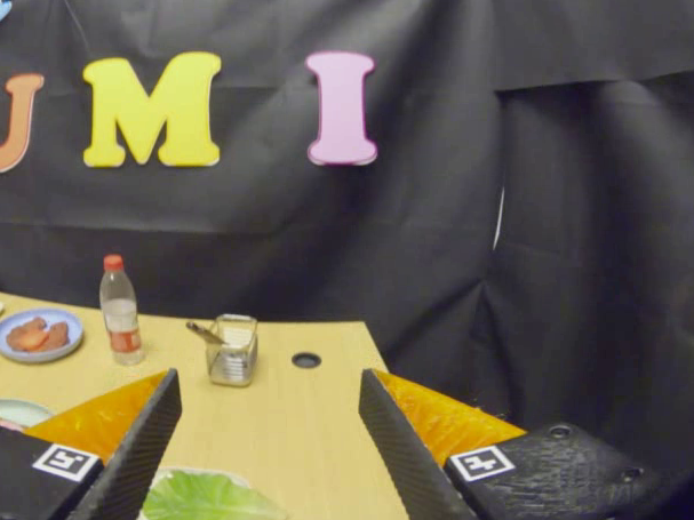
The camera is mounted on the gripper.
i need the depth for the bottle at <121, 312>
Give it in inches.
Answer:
20.5in
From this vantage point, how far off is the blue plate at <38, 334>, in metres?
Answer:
0.516m
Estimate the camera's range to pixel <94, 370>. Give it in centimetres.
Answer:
50.7cm
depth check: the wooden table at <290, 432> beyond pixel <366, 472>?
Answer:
Yes
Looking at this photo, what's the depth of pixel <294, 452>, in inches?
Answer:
17.0in
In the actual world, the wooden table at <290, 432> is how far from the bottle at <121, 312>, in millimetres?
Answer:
348mm
